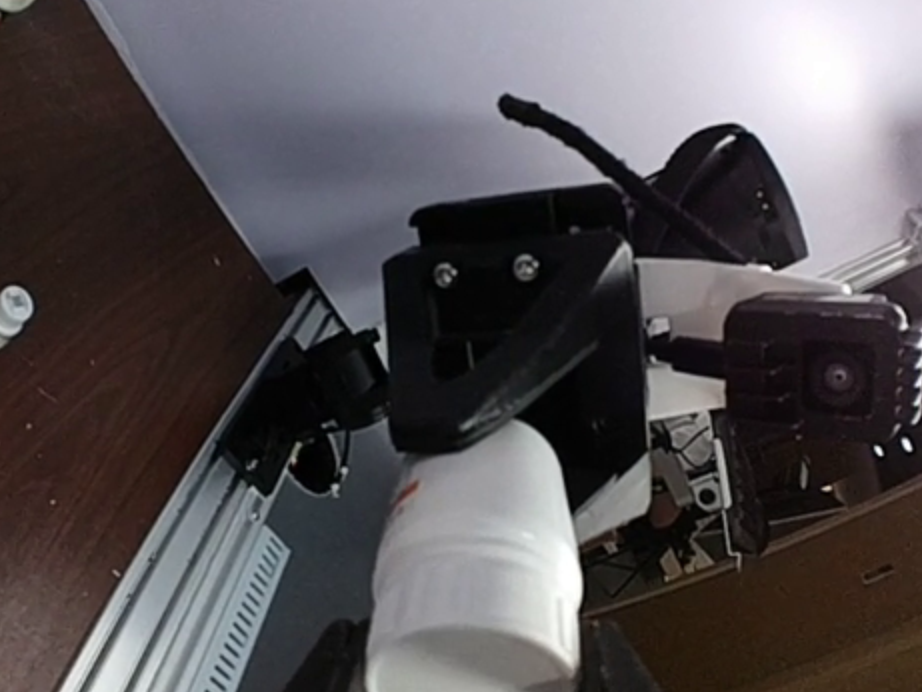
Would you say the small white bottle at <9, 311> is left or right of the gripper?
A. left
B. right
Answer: A
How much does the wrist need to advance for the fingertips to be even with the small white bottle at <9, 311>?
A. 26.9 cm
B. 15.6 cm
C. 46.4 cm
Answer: A
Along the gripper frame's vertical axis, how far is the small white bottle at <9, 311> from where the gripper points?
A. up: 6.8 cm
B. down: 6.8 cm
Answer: B
